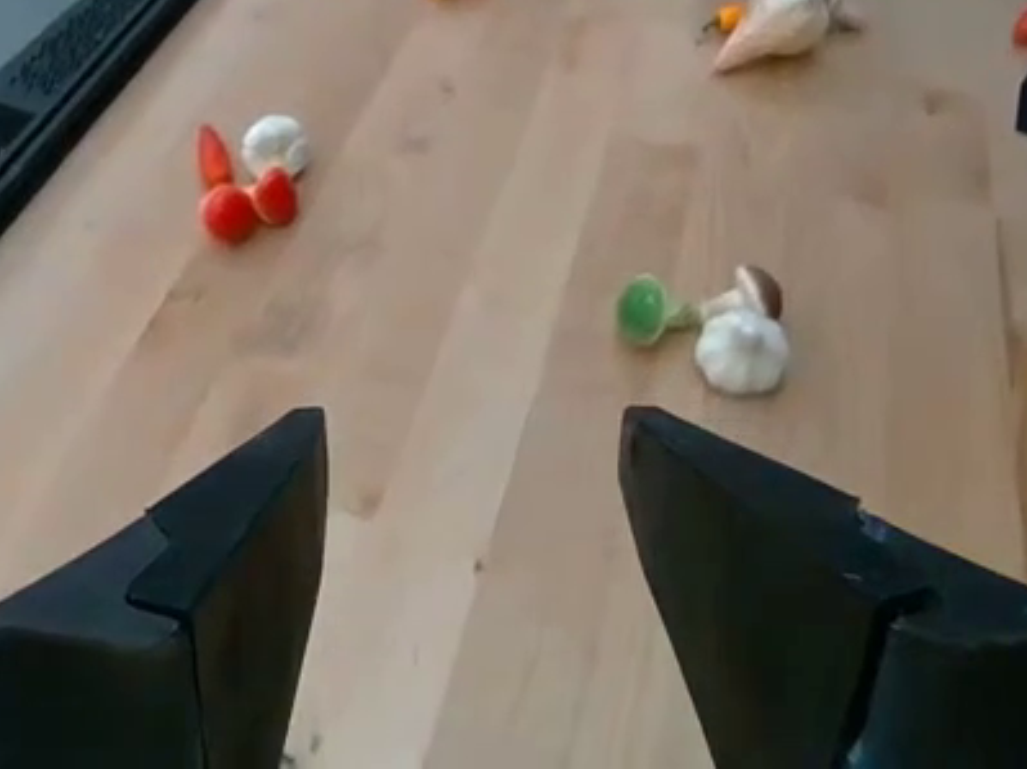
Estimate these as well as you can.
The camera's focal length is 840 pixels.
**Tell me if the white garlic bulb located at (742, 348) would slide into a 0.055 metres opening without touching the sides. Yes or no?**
Yes.

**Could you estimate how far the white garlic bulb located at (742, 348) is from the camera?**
Roughly 34.0 centimetres.

